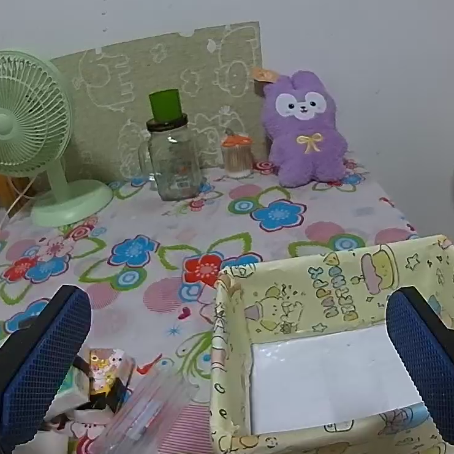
deeper of the green fan and the yellow box: the green fan
required jaw opening for the purple plush: 0.12 m
the purple plush range from camera: 0.64 m
